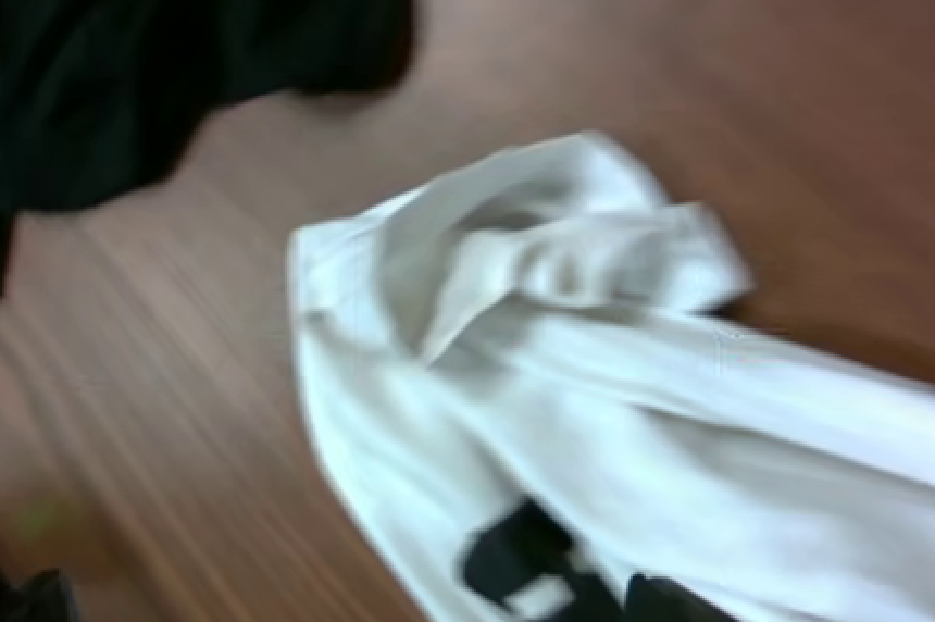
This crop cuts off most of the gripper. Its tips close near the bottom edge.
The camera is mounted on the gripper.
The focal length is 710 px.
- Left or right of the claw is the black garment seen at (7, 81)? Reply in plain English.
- Confirmed: left.
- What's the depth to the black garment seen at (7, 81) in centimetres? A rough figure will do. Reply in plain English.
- I'd estimate 33 centimetres.
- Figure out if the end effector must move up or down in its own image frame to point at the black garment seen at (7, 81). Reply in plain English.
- Shift up, then it points at the black garment seen at (7, 81).
